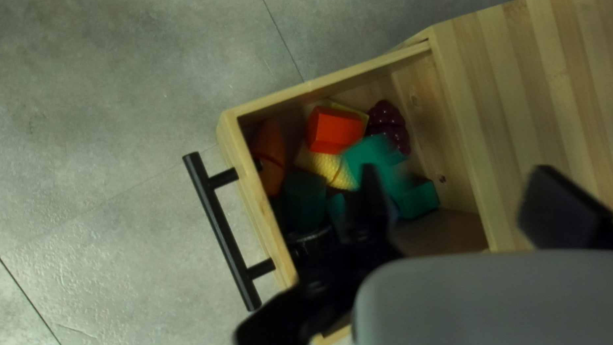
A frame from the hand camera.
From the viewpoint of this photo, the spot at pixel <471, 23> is 228 millimetres away.
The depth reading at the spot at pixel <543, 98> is 244 millimetres.
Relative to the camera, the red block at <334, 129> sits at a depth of 295 millimetres.
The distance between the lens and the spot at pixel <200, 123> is 334 millimetres.
